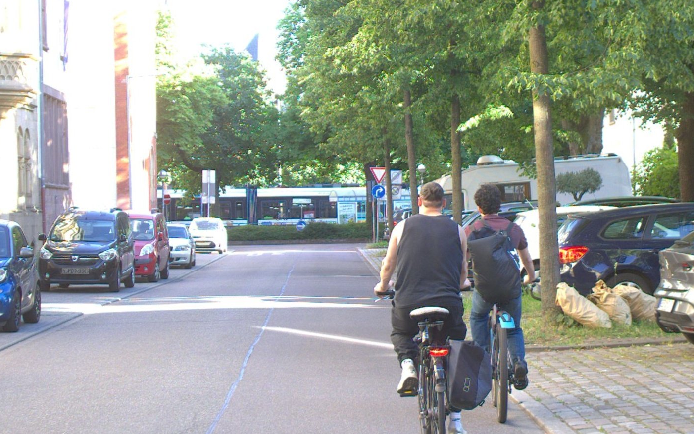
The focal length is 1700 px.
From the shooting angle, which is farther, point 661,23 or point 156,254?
point 156,254

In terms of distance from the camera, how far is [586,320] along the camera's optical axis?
63.2 ft

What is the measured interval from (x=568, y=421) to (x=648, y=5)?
4955 millimetres

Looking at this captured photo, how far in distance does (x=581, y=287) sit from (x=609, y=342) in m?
2.69

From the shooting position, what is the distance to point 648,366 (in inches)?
659

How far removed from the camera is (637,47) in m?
16.3

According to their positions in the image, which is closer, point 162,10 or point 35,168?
point 35,168

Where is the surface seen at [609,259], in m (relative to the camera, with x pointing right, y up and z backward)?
(3.31, -0.54, -21.42)

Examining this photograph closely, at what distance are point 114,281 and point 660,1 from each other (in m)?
20.9

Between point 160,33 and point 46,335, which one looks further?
point 160,33

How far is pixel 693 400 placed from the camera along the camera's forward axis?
45.1ft

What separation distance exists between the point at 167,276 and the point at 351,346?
22259mm

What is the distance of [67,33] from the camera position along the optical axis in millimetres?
50230

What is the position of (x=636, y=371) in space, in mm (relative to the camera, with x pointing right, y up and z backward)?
(2761, -1466, -16199)

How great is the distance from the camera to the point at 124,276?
3558cm

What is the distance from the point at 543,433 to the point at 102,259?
2373cm

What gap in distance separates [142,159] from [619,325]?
174ft

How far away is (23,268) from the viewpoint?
23461mm

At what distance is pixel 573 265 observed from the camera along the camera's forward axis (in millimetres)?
19499

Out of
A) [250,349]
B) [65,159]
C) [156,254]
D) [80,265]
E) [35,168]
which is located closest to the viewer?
[250,349]

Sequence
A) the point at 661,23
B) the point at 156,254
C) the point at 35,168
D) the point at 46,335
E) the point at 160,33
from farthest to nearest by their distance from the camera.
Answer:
the point at 160,33 > the point at 35,168 > the point at 156,254 > the point at 46,335 > the point at 661,23

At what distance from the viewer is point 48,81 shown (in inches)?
1611

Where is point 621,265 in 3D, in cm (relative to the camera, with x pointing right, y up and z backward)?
(347, -61, -2143)
